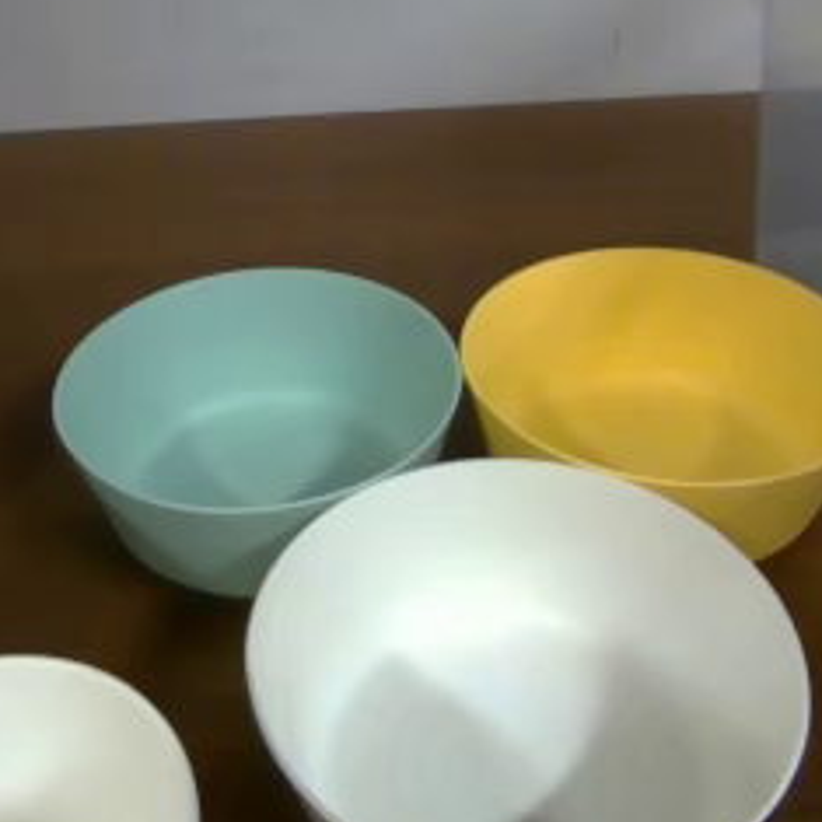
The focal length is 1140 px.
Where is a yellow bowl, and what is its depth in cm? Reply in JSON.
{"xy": [669, 369], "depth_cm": 38.9}
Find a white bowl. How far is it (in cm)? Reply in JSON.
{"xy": [529, 666], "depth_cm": 28.4}
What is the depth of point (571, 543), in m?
0.28
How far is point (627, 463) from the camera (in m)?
0.36
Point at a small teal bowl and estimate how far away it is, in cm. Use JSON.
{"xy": [260, 393], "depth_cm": 39.3}
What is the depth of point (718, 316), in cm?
37.7
